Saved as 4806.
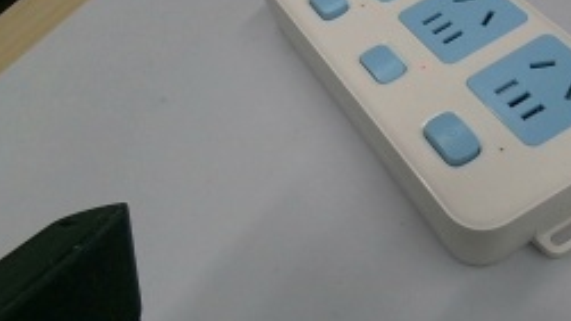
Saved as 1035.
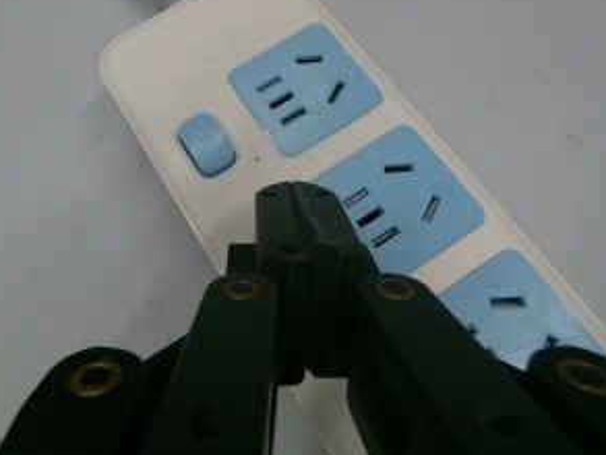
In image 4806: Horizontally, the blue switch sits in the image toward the right.
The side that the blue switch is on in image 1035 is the left.
